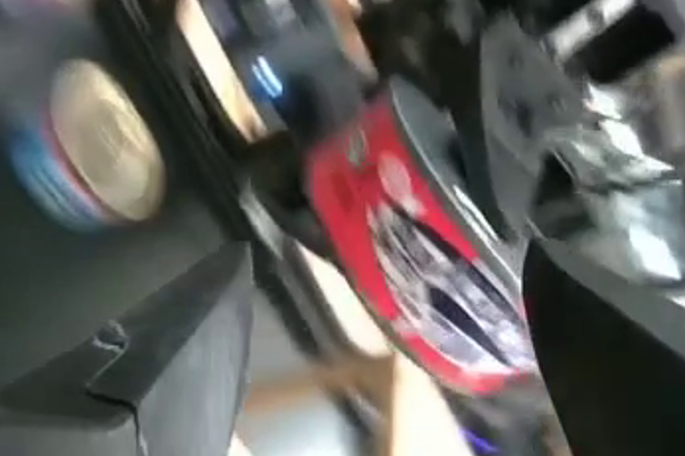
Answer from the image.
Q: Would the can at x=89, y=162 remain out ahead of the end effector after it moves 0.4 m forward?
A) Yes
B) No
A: B
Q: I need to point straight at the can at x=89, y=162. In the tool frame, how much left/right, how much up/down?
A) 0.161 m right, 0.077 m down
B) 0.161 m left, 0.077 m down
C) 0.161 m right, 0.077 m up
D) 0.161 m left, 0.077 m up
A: B
